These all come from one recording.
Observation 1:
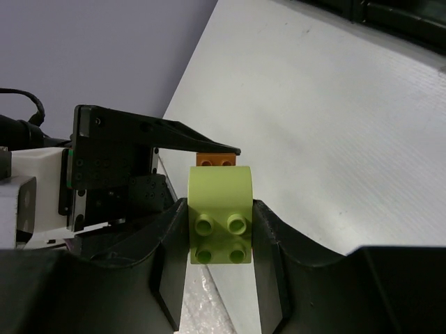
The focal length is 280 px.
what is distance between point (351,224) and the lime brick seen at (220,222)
9.4 inches
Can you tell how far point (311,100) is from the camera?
14.9 inches
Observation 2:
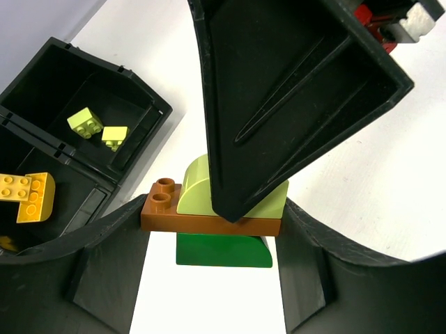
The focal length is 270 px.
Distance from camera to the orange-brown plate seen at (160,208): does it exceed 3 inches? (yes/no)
yes
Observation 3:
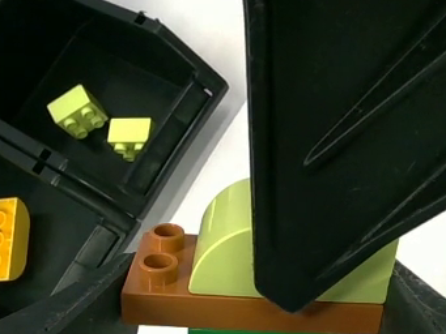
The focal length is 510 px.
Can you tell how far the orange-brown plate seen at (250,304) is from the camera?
4.6 inches
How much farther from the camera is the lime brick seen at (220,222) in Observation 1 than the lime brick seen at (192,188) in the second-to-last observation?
0.8 inches
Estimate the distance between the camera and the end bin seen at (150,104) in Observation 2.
13.4 inches
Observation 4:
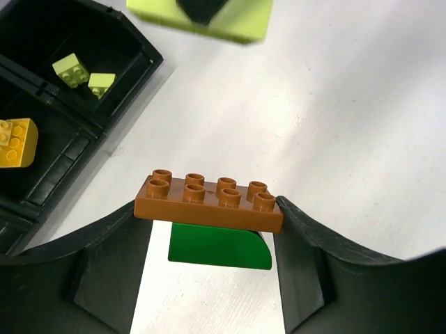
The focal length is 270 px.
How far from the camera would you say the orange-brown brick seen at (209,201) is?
4.6 inches
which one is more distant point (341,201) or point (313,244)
point (341,201)
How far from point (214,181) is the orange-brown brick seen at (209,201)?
7.9 inches
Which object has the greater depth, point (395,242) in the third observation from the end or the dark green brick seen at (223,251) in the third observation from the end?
point (395,242) in the third observation from the end
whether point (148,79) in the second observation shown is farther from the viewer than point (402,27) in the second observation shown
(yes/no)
yes
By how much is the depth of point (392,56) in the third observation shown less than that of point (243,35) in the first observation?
16.8 inches
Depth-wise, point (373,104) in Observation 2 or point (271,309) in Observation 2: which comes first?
point (373,104) in Observation 2
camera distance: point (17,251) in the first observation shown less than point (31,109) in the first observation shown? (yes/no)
yes
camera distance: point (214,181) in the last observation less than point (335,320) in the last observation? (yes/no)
no
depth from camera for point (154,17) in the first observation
23.7 inches
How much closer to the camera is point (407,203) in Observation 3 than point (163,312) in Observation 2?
8.3 inches
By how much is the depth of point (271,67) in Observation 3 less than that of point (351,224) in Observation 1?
9.1 inches
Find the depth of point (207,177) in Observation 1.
5.4 inches
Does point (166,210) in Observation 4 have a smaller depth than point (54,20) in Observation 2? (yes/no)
yes
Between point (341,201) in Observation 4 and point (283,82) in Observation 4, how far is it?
6.4 inches
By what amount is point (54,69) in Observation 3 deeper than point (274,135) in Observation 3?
14.8 inches
